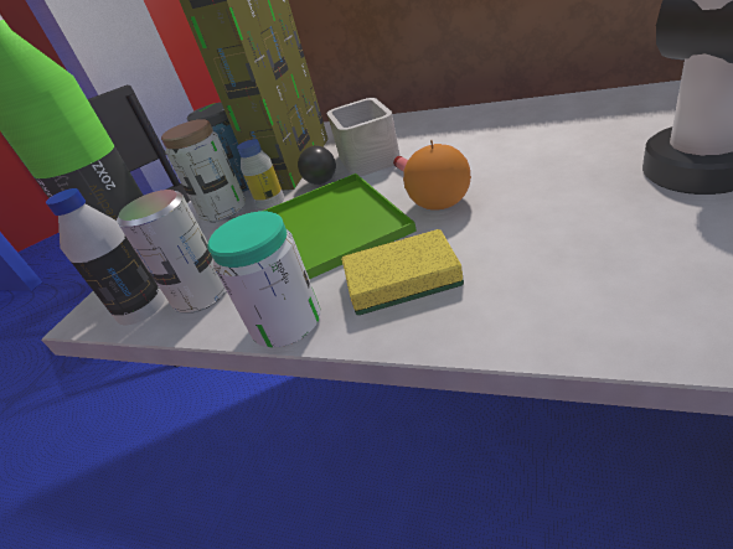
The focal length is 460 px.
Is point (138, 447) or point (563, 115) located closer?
point (563, 115)

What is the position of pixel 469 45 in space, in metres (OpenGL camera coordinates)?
(0.197, 0.438, -0.862)

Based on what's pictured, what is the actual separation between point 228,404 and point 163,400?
10.18 inches

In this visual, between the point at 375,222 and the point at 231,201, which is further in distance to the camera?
the point at 231,201

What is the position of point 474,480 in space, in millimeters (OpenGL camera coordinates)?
(265, -504, -1121)

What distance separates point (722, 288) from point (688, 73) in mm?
220

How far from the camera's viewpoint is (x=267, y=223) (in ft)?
1.29

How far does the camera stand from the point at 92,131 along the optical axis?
49.5cm

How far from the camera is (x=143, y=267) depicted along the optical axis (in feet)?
1.68

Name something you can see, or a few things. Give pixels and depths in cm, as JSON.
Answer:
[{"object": "sponge", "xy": [401, 272], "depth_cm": 43.9}, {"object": "bottle", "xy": [106, 259], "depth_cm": 47.1}, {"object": "bin", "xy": [364, 139], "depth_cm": 65.4}, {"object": "ball", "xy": [316, 165], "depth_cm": 65.5}]

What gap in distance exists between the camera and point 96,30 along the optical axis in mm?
2116

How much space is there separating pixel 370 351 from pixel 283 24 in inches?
21.21

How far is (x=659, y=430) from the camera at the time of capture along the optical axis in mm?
1108

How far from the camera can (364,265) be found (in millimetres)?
461

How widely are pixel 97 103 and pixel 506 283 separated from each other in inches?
65.56

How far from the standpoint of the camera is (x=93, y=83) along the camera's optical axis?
2108mm

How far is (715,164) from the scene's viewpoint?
0.45 meters
